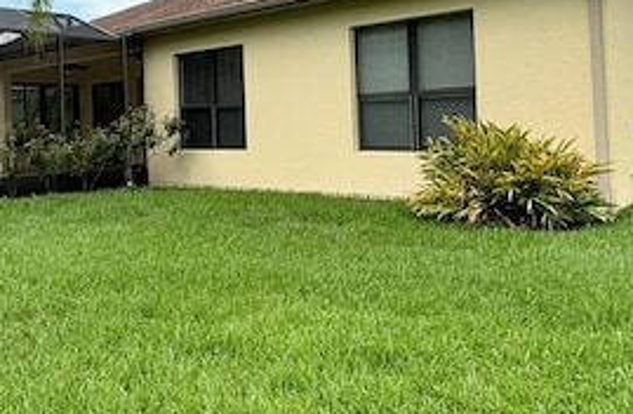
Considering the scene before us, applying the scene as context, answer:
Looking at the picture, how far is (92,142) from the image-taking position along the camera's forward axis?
1120 cm

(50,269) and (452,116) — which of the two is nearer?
(50,269)

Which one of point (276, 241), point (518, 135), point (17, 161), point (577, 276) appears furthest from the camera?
point (17, 161)

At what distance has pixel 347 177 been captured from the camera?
10.2 metres

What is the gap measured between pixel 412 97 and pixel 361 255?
157 inches

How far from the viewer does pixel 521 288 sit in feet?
16.7

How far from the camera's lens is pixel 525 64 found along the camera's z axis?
28.6 ft

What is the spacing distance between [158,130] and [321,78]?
10.6 ft

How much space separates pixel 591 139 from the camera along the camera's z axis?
27.5 ft

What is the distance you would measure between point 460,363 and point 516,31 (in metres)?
5.99

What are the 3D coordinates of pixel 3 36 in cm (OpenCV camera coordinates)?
(-531, -290, 1165)

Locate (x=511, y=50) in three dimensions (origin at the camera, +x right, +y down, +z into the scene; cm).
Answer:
(219, -181, 877)

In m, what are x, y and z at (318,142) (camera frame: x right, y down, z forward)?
(0.00, -0.92, 10.38)

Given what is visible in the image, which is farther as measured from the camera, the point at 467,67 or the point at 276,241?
the point at 467,67

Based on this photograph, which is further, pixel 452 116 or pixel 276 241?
pixel 452 116

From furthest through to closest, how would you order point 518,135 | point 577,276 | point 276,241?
1. point 518,135
2. point 276,241
3. point 577,276

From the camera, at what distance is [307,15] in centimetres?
1038

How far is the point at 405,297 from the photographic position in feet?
15.9

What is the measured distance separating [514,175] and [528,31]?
1.97 m

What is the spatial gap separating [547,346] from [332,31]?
7.03 metres

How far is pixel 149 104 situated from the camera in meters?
12.6

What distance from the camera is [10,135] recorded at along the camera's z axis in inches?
421

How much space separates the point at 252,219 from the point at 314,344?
420 centimetres
